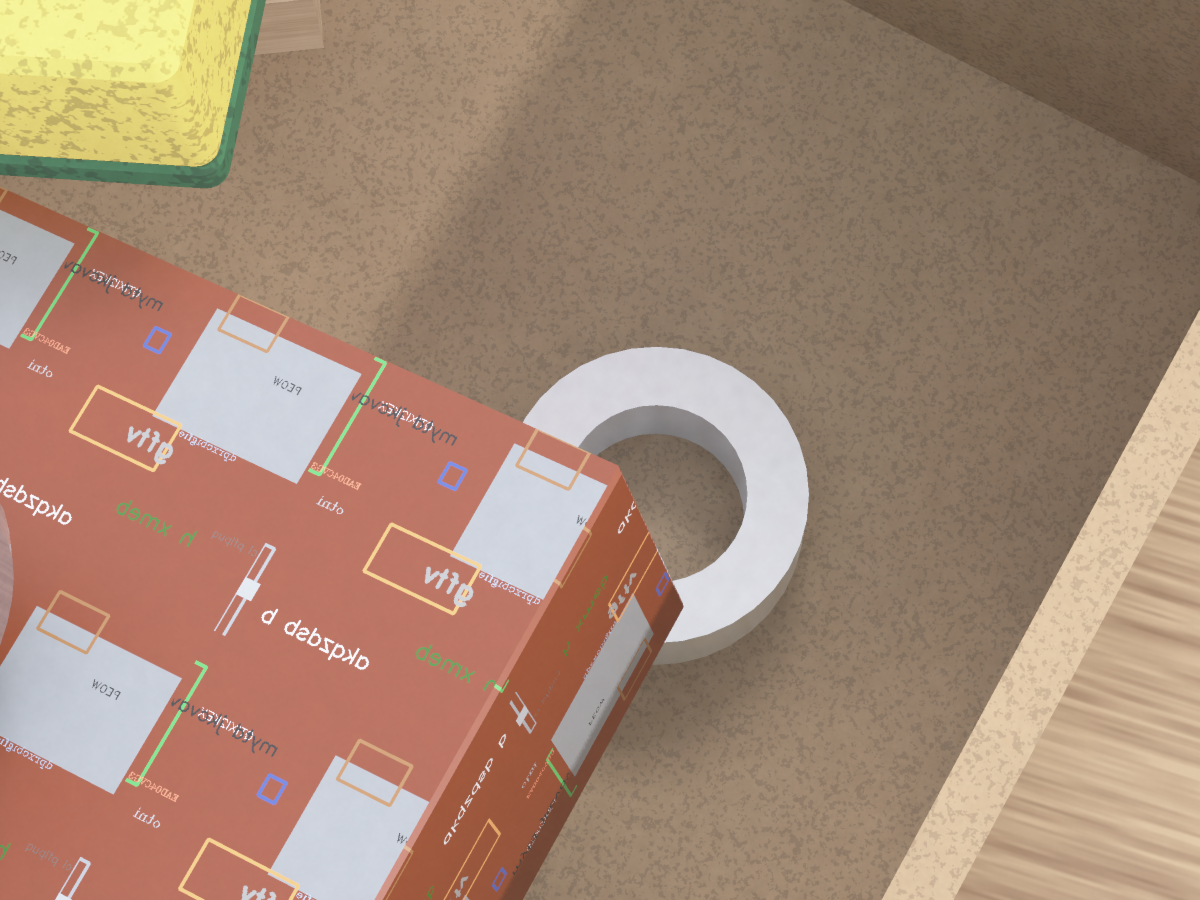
From where this photo was taken, how far away is the point at x=171, y=175? Report lengths in centimeters. No need to be exact. 52
Could you tell me how far apart the point at x=810, y=27 and the point at x=413, y=276 really are? Report lengths in centimeters. No need to be exact. 9
How far from the camera would you say the point at x=411, y=845 is? Report lengths in centimeters. No need to be exact. 48
